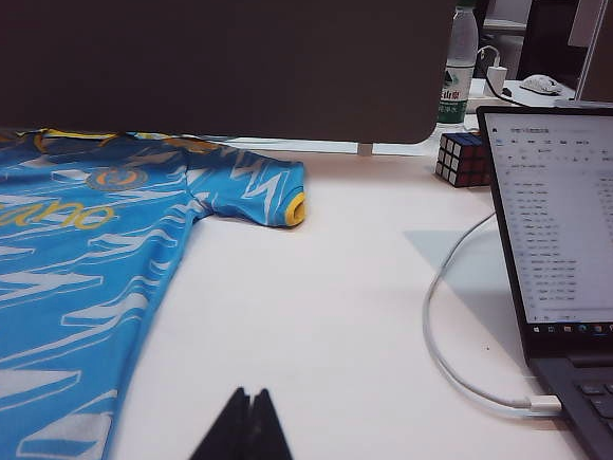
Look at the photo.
The range from the camera to the bottle at (459, 58) is 79.5 cm.
The z-distance from the camera to the open laptop at (570, 235) is 36.4 cm.
In this image, the depth of the spot at (198, 365) is roughly 33.8 cm.
The spot at (382, 104) lies at roughly 69.5 cm from the camera.
